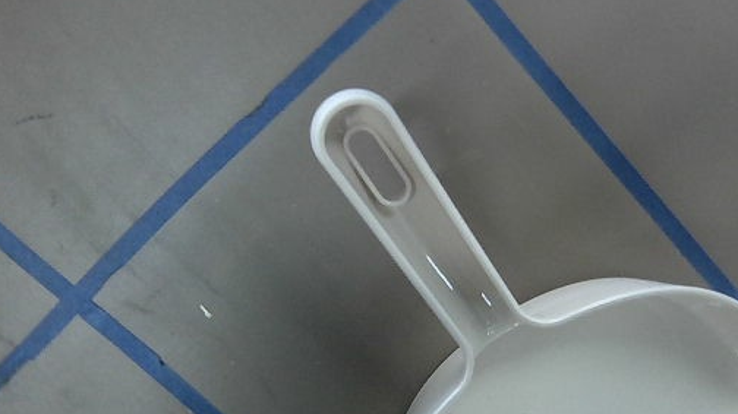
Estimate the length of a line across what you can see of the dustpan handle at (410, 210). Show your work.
True size ≈ 14.4 cm
Edges: (329, 98), (499, 334)
Apparent size = √((499 - 329)² + (334 - 98)²) = 291 px
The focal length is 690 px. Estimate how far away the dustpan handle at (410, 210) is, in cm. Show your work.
Depth = focal length · true size / apparent size = 690 · 14.4 / 291 = 34.1 cm
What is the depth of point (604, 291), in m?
0.329
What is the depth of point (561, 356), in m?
0.355
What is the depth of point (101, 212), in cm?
32.4
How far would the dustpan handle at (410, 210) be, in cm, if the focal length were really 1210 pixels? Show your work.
Depth = focal length · true size / apparent size = 1210 · 14.4 / 291 = 59.9 cm
